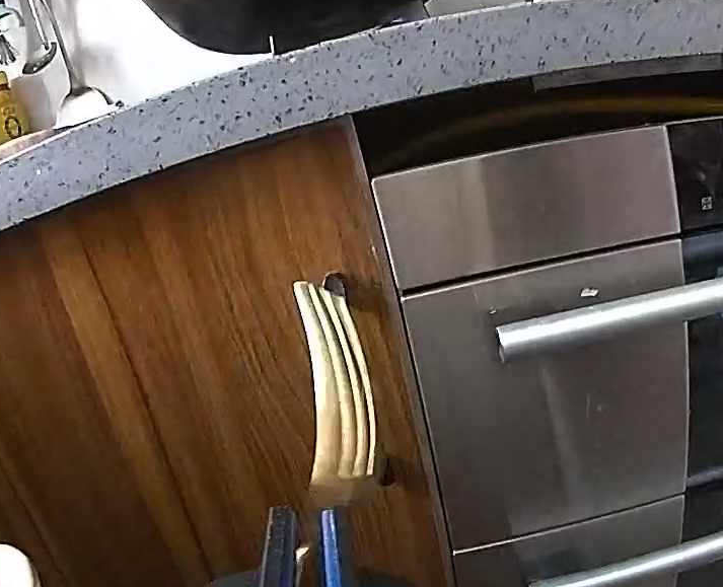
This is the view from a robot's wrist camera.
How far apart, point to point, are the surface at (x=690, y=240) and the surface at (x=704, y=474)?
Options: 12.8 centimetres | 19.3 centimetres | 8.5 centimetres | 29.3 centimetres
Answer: 19.3 centimetres
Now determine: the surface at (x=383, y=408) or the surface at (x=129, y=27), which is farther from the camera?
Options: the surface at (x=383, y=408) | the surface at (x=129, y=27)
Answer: the surface at (x=129, y=27)
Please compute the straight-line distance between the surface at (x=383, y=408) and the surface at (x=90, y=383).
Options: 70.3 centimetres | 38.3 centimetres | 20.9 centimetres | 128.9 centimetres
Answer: 20.9 centimetres
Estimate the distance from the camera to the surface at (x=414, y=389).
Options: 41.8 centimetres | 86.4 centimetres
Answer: 41.8 centimetres
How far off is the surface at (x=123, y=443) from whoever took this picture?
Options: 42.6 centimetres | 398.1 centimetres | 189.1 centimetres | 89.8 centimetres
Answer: 42.6 centimetres
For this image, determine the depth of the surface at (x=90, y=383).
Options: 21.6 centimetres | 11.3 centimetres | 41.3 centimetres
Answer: 41.3 centimetres
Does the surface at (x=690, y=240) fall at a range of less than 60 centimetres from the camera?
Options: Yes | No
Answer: Yes
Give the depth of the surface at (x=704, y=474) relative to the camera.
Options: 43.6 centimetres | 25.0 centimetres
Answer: 43.6 centimetres
